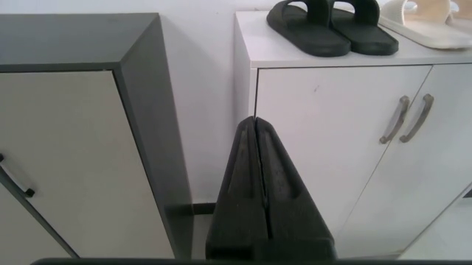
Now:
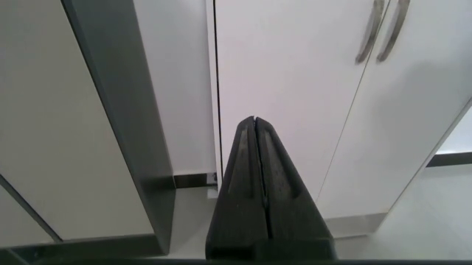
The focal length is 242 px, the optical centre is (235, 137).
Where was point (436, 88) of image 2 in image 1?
[458, 160]
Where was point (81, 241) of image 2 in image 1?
out of view
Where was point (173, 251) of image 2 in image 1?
out of view
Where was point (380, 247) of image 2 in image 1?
out of view
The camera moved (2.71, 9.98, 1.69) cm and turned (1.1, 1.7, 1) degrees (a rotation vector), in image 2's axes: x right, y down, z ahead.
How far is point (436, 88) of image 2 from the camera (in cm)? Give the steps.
In image 1: (458, 160)
Lens distortion: small
Corrected for the turn = (458, 160) rotated by (-1.1, -1.7, -1) degrees = (446, 160)
Parallax in y = 160 - 88 = 72 px
Pixels from centre = 160 - 137 = 23 px
Depth = (focal length × move down - pixels from centre × move ahead) / parallax = (242 × 9.98 - 23 × 1.69) / 72 = (2415.16 - 38.87) / 72 = 2376.29 / 72 = 33.0 cm
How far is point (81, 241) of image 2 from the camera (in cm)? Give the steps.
In image 1: out of view, so can't triangulate
Estimated depth ≈ 47.1 cm
